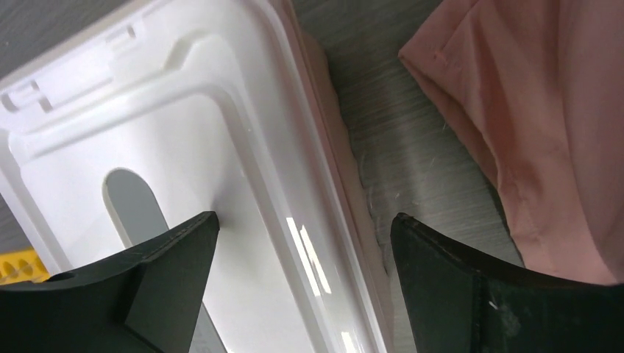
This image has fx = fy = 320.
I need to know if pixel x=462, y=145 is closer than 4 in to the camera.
No.
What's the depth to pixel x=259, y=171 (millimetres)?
143 mm.
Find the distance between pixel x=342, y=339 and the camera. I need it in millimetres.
163 mm.
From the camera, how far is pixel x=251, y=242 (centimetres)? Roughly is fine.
16 cm.
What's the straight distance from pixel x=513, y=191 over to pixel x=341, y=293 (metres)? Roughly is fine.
0.17 m.
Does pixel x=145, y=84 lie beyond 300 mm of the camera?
No.
